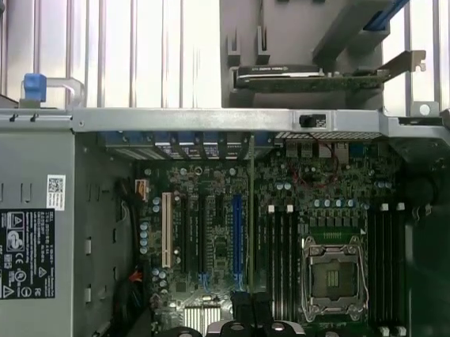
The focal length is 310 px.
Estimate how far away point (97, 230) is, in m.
0.268
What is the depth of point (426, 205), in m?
0.340
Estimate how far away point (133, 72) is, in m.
0.391
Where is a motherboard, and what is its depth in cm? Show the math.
Position in the image: (293, 224)
Edges: (140, 240), (396, 238)
Size in the image = √((396 − 140)² + (240 − 238)²) = 256 px
Real size ≈ 30.7 cm
Depth = focal length × real size / size in the image = 310 × 30.7 / 256 = 37.2 cm
